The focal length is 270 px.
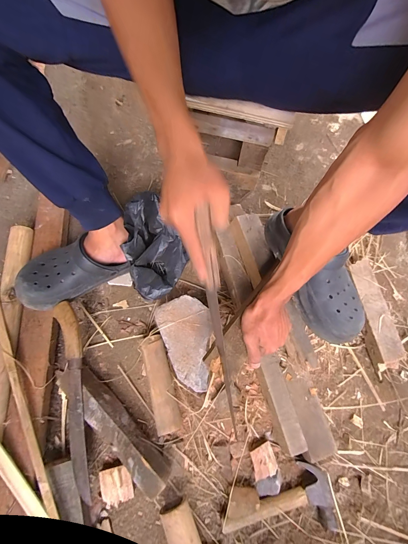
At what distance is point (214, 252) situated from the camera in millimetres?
336

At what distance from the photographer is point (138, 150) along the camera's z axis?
77.0 centimetres

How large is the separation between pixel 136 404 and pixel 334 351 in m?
0.450

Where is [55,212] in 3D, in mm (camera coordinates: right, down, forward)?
(-360, -144, 647)

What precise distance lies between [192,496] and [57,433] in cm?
29.4

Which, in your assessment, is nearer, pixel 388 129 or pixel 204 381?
pixel 388 129

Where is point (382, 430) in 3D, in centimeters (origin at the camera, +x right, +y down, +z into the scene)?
(36.8, 32.7, 55.1)

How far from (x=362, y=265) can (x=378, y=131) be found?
0.455 meters

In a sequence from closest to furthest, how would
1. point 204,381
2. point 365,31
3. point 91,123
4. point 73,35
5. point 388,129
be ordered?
point 388,129
point 365,31
point 73,35
point 204,381
point 91,123

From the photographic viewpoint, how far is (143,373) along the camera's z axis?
1.889 feet

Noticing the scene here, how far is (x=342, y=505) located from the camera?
52.0cm

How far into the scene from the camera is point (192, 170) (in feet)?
0.992

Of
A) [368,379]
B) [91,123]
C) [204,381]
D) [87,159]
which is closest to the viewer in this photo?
[87,159]

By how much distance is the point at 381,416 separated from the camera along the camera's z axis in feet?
1.835

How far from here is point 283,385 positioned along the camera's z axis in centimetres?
53.0

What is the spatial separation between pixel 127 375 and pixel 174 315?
0.550 ft

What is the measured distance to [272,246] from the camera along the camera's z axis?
21.39 inches

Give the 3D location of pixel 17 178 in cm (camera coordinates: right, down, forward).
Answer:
(-51.2, -25.6, 73.1)

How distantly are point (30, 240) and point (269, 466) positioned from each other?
2.273ft

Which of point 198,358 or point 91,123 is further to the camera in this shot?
point 91,123

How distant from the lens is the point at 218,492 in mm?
521

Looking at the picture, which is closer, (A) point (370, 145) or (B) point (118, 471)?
(A) point (370, 145)

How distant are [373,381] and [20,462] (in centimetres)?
70.7
